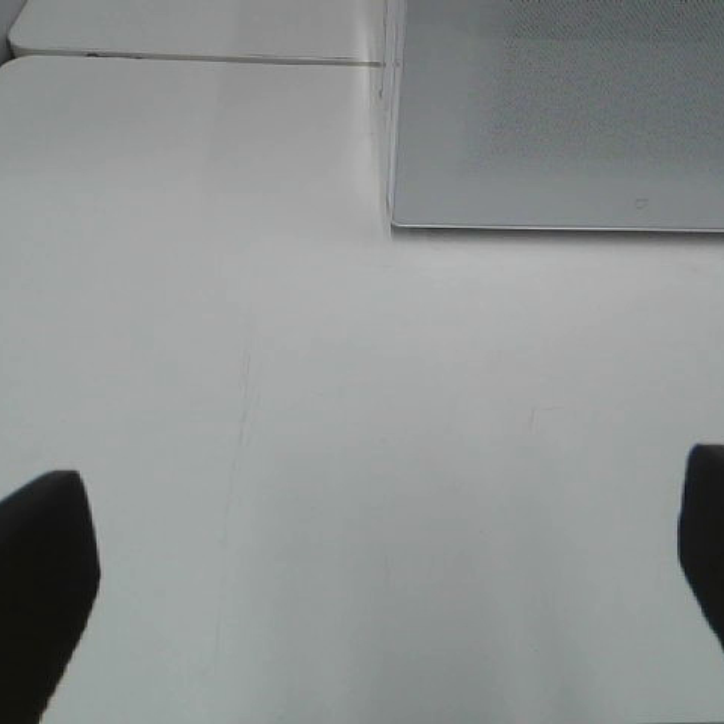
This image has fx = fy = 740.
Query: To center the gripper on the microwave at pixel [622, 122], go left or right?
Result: Right.
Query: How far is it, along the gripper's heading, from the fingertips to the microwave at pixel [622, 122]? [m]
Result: 0.38 metres.
